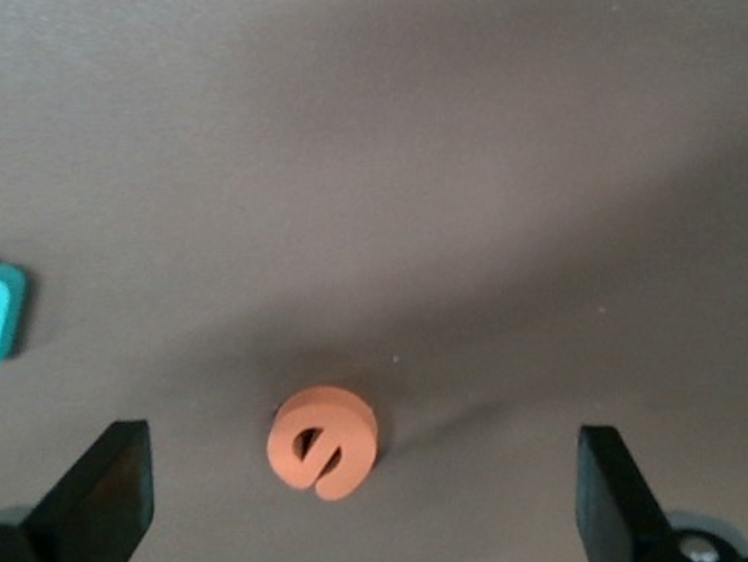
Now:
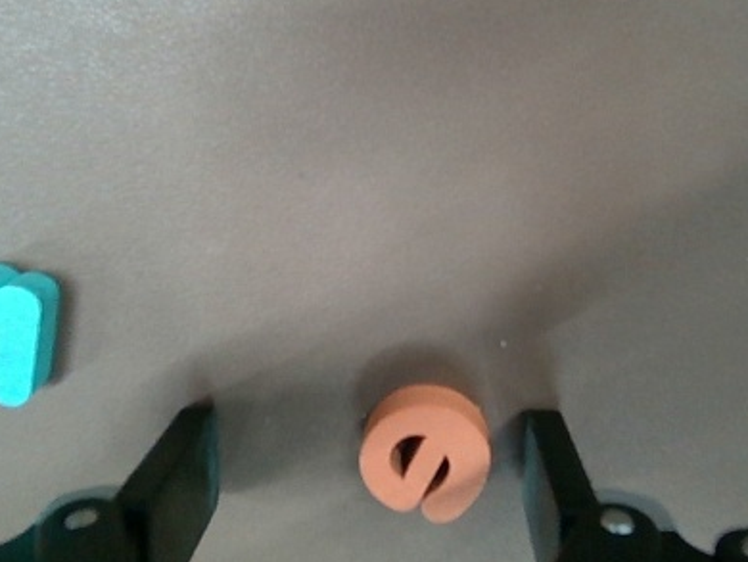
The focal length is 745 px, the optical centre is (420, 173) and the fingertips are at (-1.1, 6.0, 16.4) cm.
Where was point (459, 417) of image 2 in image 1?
[354, 416]
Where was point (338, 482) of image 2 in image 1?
[247, 459]
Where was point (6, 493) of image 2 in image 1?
out of view
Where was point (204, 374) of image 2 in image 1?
[145, 361]
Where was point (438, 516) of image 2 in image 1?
[328, 495]
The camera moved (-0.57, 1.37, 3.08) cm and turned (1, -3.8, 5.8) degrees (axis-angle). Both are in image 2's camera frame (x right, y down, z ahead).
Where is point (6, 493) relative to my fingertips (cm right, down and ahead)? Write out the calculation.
Match in image 1: out of view, so can't triangulate
Depth by eye ≈ 15.6 cm
Right of the camera ≈ -8.8 cm
Down from the camera ≈ 6.8 cm
Offset = (right, down, depth) − fingertips = (-8.8, 6.8, 15.6) − (-1.1, 6.0, 16.4) = (-7.7, 0.8, -0.8) cm
Between the fingers? no
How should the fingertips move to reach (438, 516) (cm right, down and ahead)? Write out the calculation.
Match in image 1: (328, 495)
Lens distortion: small
With the camera's turn undone = (328, 495) rotated by (-1, 3.8, -5.8) degrees = (411, 514)
Shift in x = 411 − 438 = -27 px
Pixels from centre = 411 − 420 = -9 px
Depth = (focal length × move right − pixels from centre × move ahead) / shift = (745 × (-0.57) − (-9) × 3.08) / (-27) = (-424.65 − (-27.72)) / (-27) = -396.93 / (-27) = 14.7 cm
Right of the camera = (x − centre x) × depth / focal length = (438 − 420) × 14.7 / 745 = 0.4 cm
Down from the camera = (y − centre y) × depth / focal length = (516 − 173) × 14.7 / 745 = 6.8 cm
Offset = (right, down, depth) − fingertips = (0.4, 6.8, 14.7) − (-1.1, 6.0, 16.4) = (1.5, 0.8, -1.7) cm
Between the fingers? yes
